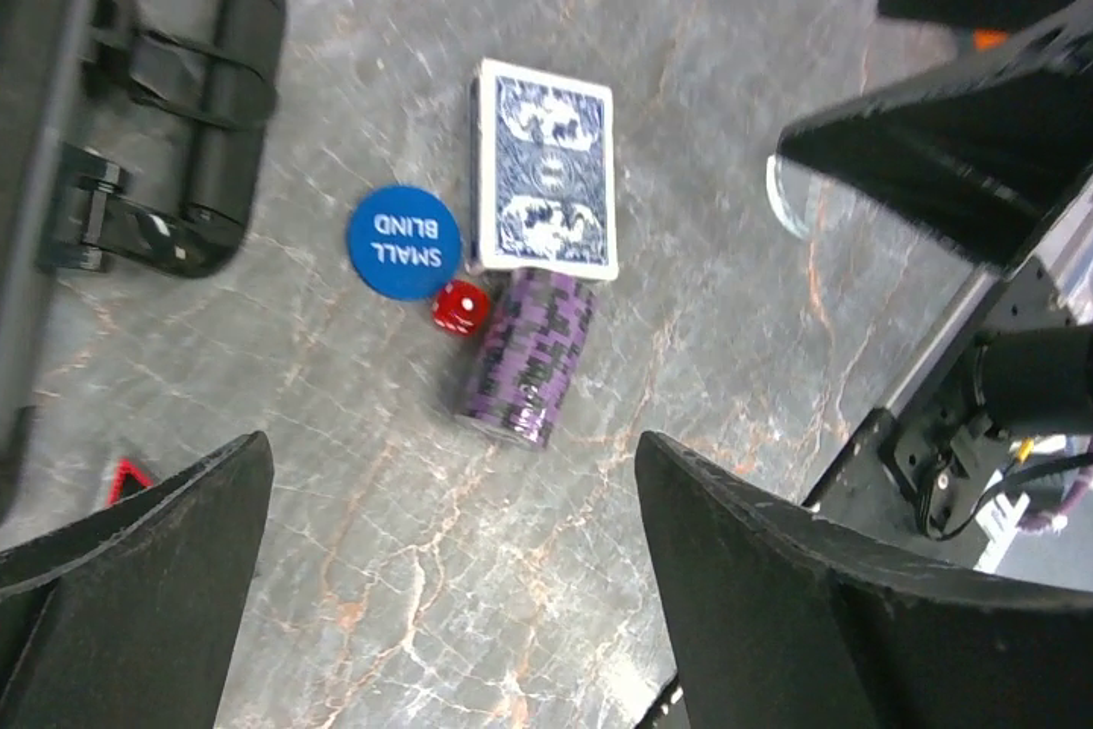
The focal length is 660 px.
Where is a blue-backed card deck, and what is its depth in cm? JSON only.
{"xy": [542, 113], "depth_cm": 28.6}
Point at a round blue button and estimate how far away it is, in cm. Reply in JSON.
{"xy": [404, 231], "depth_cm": 27.3}
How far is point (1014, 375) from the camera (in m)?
0.37
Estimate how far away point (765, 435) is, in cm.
34.0
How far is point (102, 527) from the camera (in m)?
0.09
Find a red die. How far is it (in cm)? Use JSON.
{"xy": [462, 304], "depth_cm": 26.6}
